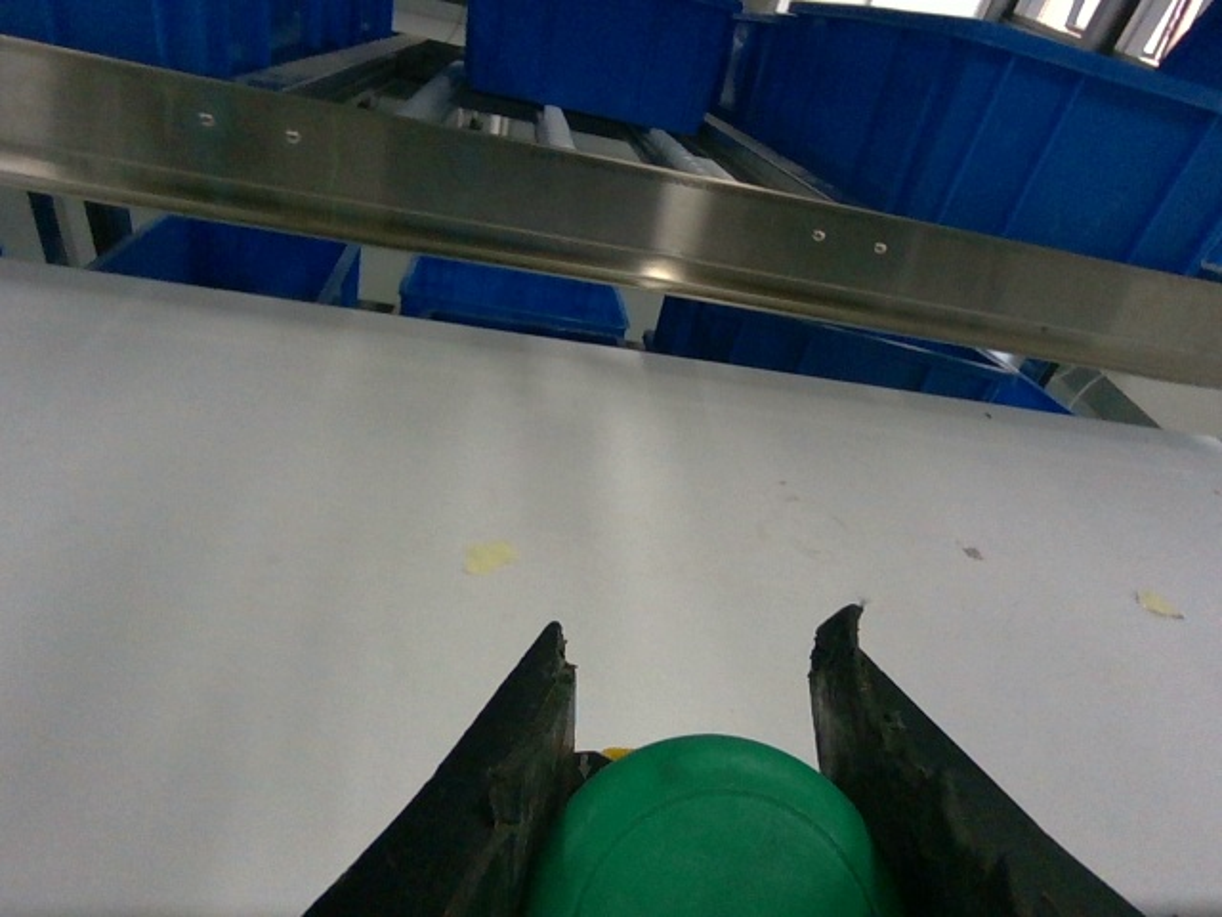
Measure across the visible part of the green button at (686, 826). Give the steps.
Physical size ≈ 3.2 cm
Edges: (554, 826), (865, 826)
Apparent size = 865 - 554 = 311 px
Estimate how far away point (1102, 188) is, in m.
0.645
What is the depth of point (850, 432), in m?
0.677
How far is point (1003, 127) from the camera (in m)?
0.605
